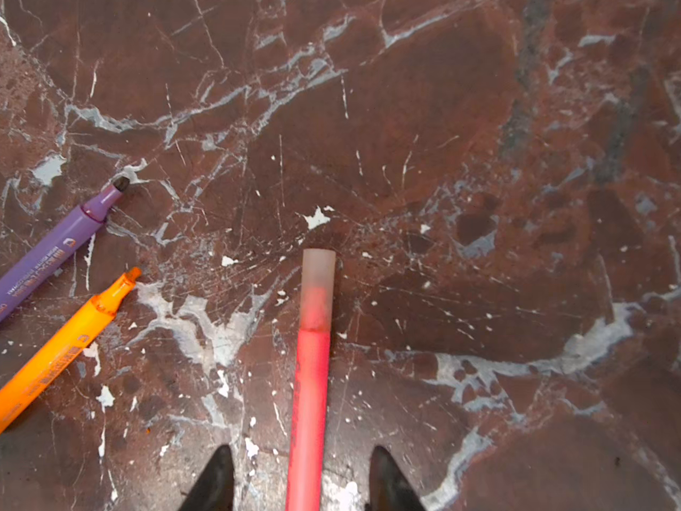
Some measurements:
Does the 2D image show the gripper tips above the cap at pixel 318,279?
no
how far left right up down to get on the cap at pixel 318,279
0.5in to the right; 0.1in up
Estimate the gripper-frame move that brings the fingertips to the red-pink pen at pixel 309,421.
0.3in to the right; 1.9in down; 2.0in forward
